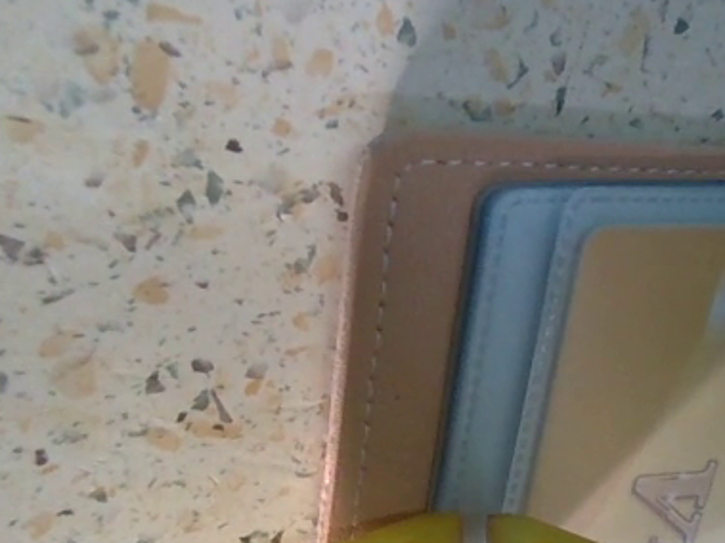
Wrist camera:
Between the surface at (274,86) and the pale yellowish credit card near (691,377), which is further from where the shot was taken? Tell me briefly. Answer: the pale yellowish credit card near (691,377)
How far from the camera would you say the card holder near (395,341) is? Tell me briefly. Answer: Its depth is about 0.082 m.
Estimate the distance that separates the surface at (377,109) and the card holder near (395,341). Tell me briefly. Answer: Approximately 0.025 m.
Looking at this photo, what's the depth of the surface at (519,52)? Tell me briefly. Answer: About 0.079 m.
